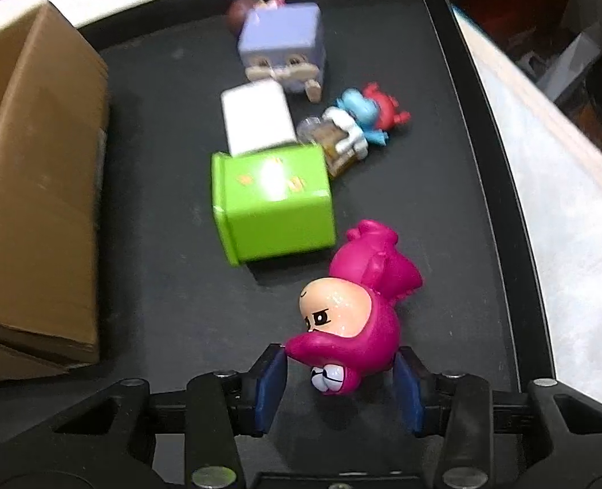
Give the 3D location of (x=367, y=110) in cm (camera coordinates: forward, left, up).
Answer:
(21.7, -3.4, 7.1)

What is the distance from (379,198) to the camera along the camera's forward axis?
0.223 metres

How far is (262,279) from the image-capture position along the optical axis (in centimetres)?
21.7

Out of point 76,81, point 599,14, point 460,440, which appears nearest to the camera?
point 460,440

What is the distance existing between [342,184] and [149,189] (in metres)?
0.117

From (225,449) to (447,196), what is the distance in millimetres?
187

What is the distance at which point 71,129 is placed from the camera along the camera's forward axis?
0.681 feet

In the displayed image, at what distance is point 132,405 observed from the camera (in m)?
0.080

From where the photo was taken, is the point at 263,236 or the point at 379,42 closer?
the point at 263,236

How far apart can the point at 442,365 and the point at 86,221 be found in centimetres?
19.8

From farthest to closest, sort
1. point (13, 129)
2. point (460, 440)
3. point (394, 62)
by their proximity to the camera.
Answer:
point (394, 62) → point (13, 129) → point (460, 440)

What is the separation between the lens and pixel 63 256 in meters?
0.188

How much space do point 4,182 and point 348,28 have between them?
23.5cm

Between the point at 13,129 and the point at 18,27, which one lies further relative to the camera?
the point at 18,27

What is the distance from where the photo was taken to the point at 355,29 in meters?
0.270

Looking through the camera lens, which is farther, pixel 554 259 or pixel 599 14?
pixel 599 14

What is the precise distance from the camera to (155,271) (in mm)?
228

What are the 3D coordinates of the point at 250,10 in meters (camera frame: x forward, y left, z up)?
(0.257, 0.037, 0.158)

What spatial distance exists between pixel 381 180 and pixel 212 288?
0.351 feet

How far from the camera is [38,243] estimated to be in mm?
172

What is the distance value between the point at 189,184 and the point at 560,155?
0.712 ft

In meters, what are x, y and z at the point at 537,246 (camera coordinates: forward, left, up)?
(0.194, -0.120, -0.001)

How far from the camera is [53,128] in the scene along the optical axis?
19.2 cm
